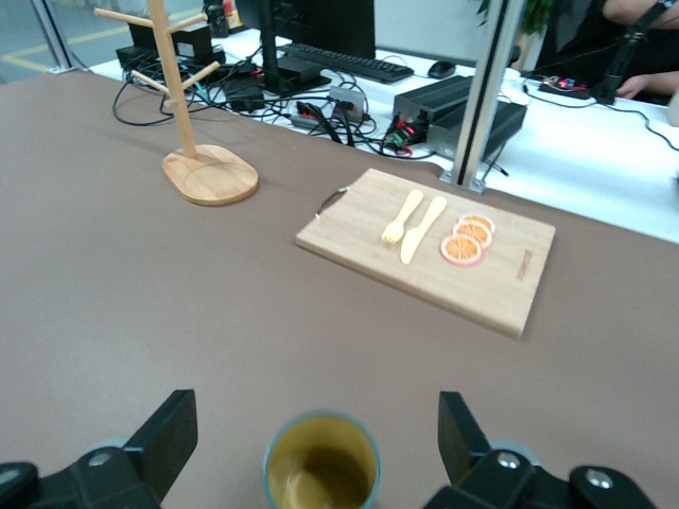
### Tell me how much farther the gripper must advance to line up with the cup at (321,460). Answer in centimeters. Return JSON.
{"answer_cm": 18}

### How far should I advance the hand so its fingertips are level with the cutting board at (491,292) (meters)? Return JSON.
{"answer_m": 0.37}

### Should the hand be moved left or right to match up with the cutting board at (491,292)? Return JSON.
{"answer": "right"}

